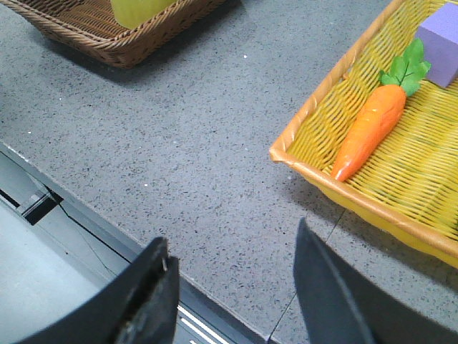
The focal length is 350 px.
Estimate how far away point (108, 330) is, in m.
0.065
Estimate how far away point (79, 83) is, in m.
0.463
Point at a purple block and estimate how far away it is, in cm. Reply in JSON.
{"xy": [438, 32], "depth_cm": 38.9}
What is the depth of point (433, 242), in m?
0.246
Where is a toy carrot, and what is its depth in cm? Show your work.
Pixel: (379, 115)
Opposite edges: (366, 102), (397, 121)
Size in the image = √((397 - 366)² + (121 - 102)²) = 36 px
Actual size ≈ 3.7 cm
Distance from the camera = focal length · actual size / size in the image = 350 · 3.7 / 36 = 36.0 cm
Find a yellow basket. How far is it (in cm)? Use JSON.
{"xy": [404, 190], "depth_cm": 34.2}
